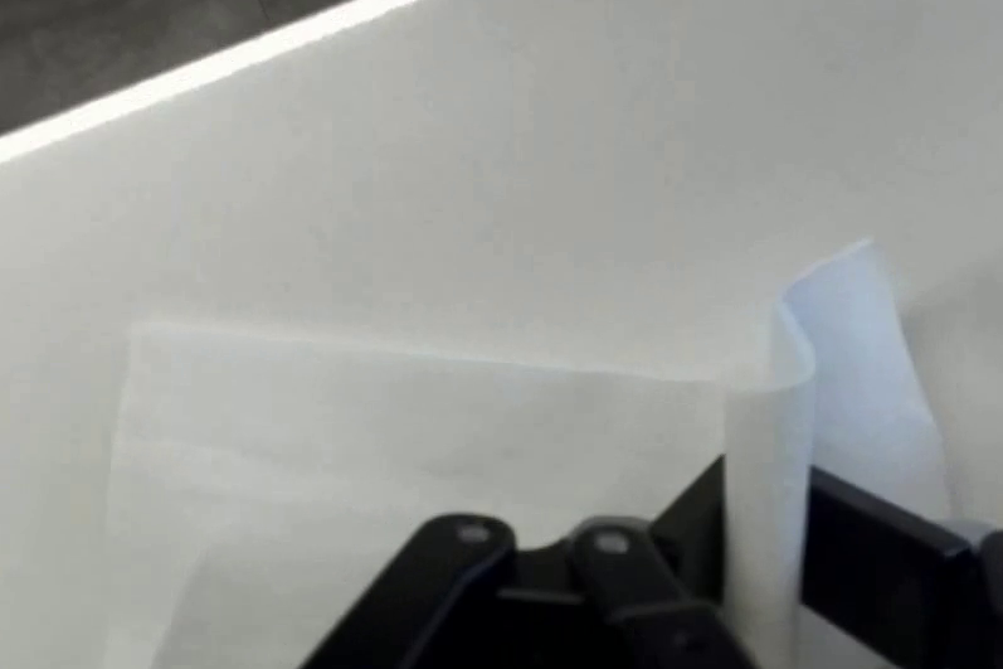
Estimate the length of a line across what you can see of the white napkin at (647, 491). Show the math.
True size ≈ 17.3 cm
Edge pixels: (109, 554), (943, 458)
Size in pixels = √((943 − 109)² + (554 − 458)²) = 840 px
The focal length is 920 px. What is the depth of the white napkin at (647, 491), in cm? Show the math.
Distance = focal length × true size ÷ size in pixels = 920 × 17.3 ÷ 840 = 18.9 cm
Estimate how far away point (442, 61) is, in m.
0.198
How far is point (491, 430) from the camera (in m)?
0.193
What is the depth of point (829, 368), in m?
0.173
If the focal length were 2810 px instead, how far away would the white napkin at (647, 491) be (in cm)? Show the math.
Distance = focal length × true size ÷ size in pixels = 2810 × 17.3 ÷ 840 = 57.9 cm
